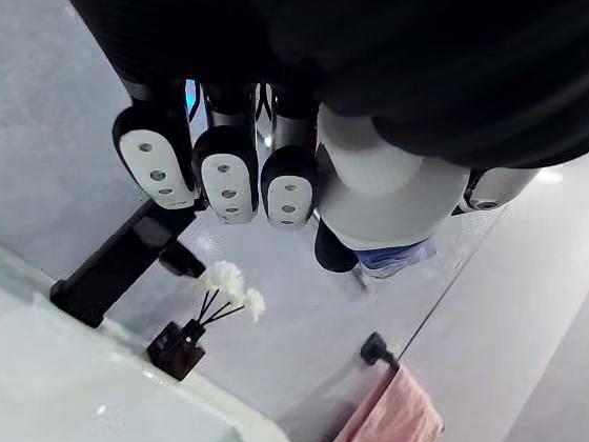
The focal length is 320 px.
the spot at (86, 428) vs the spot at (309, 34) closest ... the spot at (309, 34)
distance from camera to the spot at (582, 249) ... 108 cm
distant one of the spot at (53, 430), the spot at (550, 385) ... the spot at (550, 385)
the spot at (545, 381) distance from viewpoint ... 98 cm
